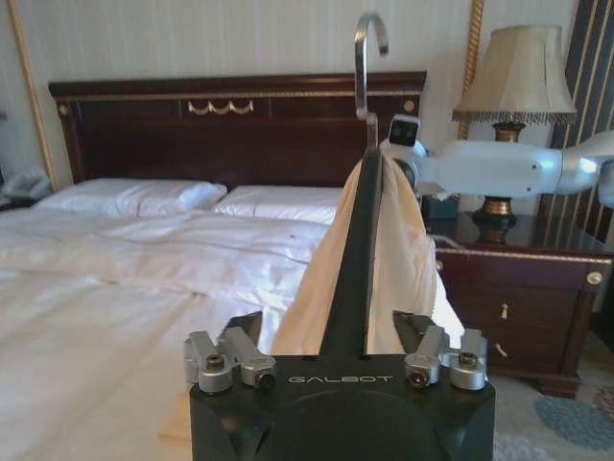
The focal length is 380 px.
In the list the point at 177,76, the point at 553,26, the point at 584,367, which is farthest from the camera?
the point at 177,76

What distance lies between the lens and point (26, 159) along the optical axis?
7.497ft

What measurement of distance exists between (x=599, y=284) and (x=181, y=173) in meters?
1.936

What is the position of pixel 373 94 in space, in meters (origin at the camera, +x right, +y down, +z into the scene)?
(0.296, -0.645, 1.728)

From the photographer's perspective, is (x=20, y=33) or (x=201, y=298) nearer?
(x=201, y=298)

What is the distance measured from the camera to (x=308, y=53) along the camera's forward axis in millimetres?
1773

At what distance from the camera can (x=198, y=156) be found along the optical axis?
2005 mm

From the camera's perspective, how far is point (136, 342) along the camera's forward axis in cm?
75.9

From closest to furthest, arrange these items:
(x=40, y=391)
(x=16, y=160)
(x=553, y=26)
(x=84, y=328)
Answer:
(x=40, y=391), (x=84, y=328), (x=553, y=26), (x=16, y=160)

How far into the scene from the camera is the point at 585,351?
1725mm

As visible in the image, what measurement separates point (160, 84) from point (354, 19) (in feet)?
3.301

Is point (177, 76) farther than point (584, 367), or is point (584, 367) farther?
point (177, 76)

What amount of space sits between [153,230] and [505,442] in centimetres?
135.5

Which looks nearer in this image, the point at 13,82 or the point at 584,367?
the point at 584,367

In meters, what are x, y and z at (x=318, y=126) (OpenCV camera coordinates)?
(0.044, -0.528, 1.830)

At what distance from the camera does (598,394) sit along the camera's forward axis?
1470 millimetres

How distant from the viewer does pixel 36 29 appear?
6.603ft

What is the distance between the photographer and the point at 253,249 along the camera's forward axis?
1.088 m

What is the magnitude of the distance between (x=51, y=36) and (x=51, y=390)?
212.7 centimetres

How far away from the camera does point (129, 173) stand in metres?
2.121

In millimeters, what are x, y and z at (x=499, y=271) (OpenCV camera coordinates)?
(689, 130, 1362)

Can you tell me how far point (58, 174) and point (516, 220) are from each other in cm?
250.7

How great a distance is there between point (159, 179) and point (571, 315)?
2015mm
